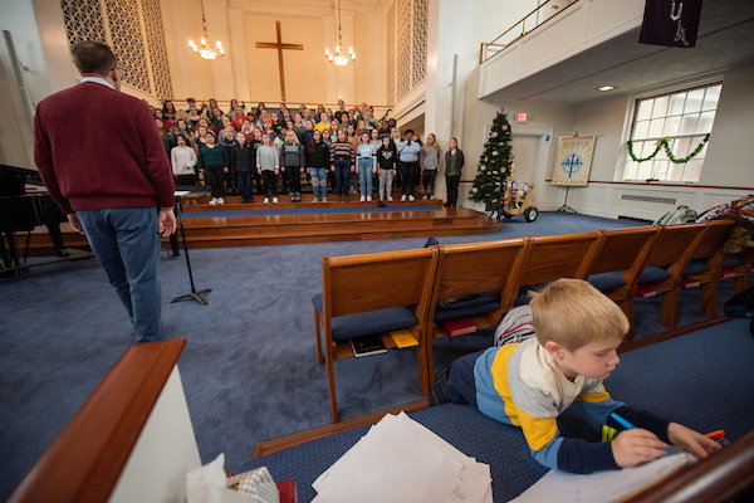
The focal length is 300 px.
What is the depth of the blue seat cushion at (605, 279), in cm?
189.6
